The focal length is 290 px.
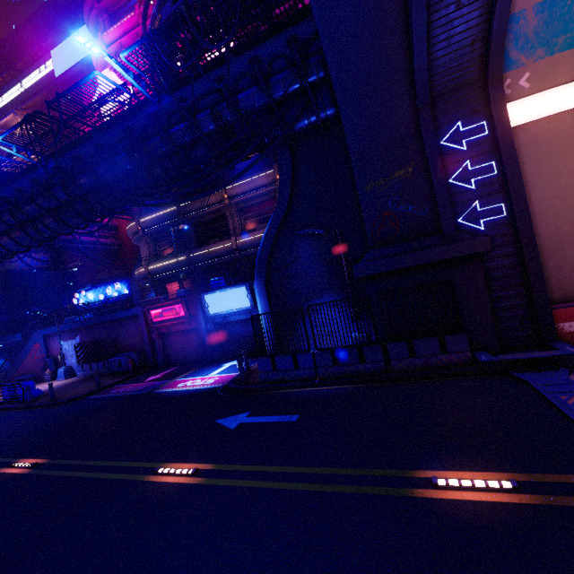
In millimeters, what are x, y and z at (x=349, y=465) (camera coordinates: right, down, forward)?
(1264, 3610, 5820)

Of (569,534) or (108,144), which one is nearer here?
(569,534)

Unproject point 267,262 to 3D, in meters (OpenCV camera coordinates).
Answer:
(-1.07, -1.37, 15.94)

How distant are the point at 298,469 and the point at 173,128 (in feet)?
46.5

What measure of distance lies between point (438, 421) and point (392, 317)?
451 cm

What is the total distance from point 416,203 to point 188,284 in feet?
74.8

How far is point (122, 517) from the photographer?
5641mm

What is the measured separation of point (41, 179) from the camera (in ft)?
51.3

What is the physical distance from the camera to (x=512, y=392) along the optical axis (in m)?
7.36

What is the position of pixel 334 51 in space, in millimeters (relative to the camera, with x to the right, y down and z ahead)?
(1534, -7671, 9352)

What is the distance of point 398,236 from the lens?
35.9 feet

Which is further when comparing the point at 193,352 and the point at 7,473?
the point at 193,352

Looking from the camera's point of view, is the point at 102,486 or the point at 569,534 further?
the point at 102,486

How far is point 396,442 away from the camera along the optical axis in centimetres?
624

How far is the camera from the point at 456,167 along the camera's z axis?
33.2 ft

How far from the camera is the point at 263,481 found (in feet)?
19.3

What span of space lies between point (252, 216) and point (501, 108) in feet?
61.6

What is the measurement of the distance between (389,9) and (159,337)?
22.2 metres

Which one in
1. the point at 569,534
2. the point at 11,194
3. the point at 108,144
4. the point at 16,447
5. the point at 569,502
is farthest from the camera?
the point at 11,194

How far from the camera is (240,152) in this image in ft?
43.1

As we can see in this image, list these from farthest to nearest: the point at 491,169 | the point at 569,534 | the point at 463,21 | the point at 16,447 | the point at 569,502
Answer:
the point at 16,447
the point at 491,169
the point at 463,21
the point at 569,502
the point at 569,534

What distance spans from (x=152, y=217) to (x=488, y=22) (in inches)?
1053

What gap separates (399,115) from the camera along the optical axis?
34.2 feet
